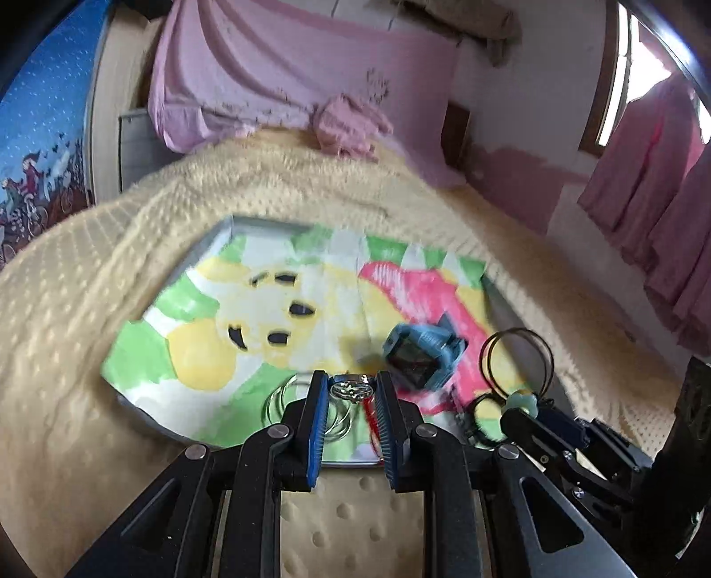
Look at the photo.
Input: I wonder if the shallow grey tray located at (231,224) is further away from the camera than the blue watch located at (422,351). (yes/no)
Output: yes
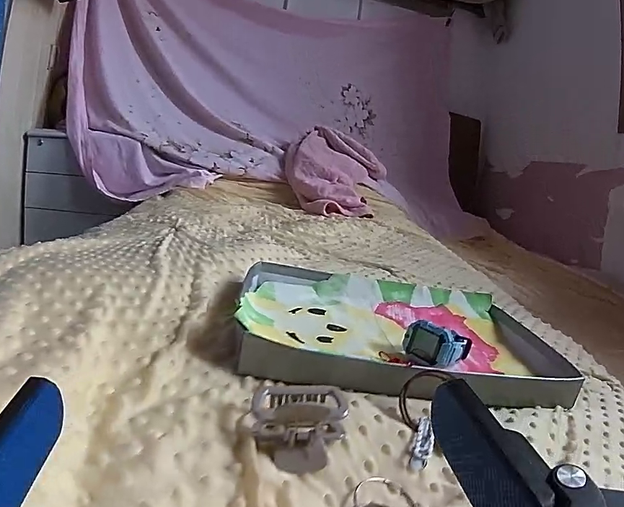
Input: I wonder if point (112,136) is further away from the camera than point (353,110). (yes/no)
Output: no
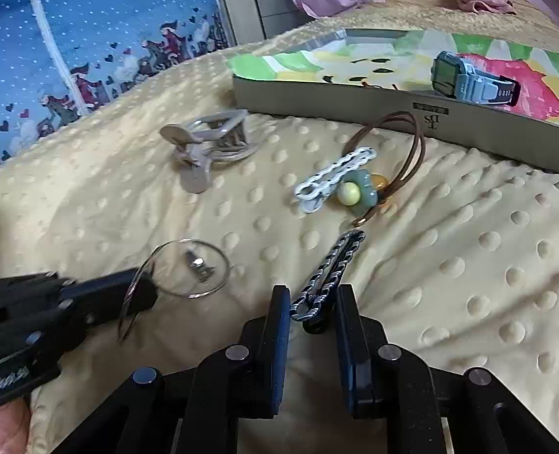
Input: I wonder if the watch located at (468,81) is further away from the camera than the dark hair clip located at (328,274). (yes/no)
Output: yes
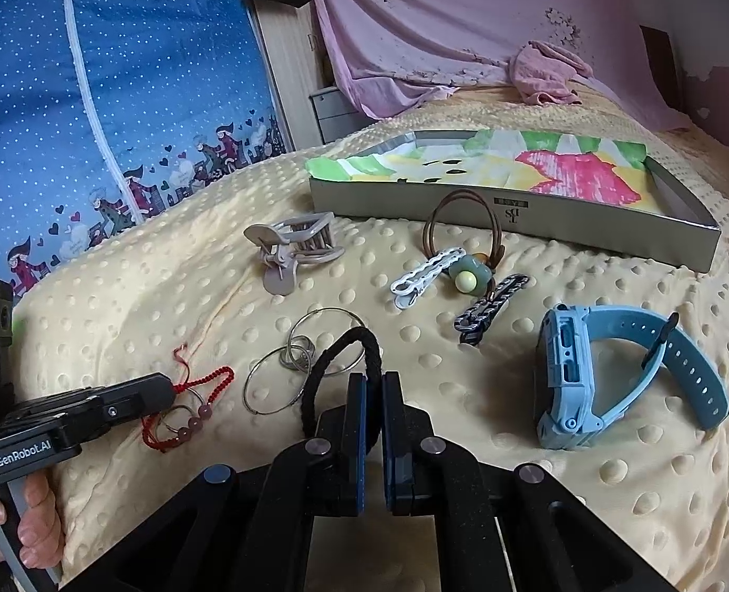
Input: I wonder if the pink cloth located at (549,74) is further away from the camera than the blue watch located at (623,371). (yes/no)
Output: yes
